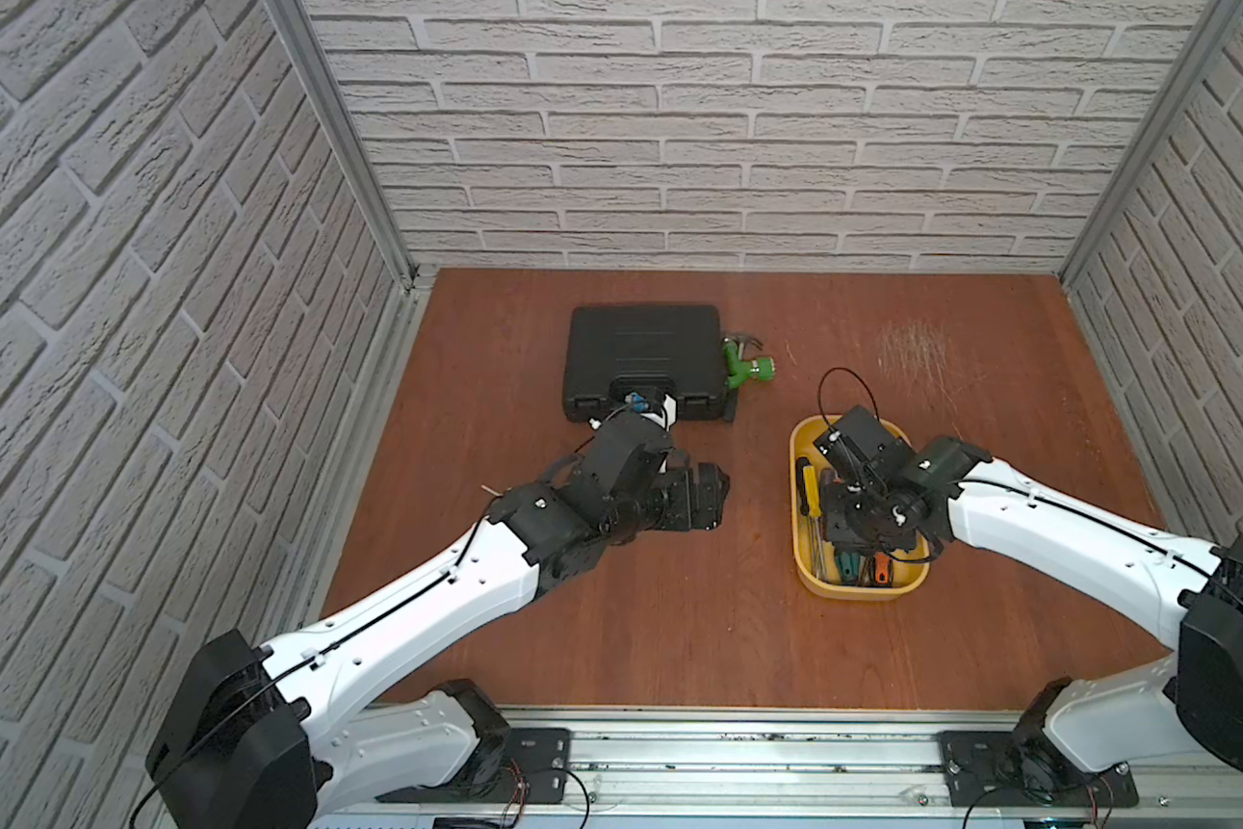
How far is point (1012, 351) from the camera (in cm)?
112.7
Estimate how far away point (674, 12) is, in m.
0.91
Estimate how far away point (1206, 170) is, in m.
0.94
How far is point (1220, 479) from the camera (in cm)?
90.7
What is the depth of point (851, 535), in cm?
75.7
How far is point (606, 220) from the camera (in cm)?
118.7
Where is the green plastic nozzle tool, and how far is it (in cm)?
(739, 371), 106.6 cm
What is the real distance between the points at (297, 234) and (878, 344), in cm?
87.1
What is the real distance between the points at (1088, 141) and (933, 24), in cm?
33.6
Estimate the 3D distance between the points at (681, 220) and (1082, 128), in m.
0.63
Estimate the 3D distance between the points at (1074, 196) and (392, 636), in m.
1.15
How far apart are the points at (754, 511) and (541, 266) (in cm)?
59.6
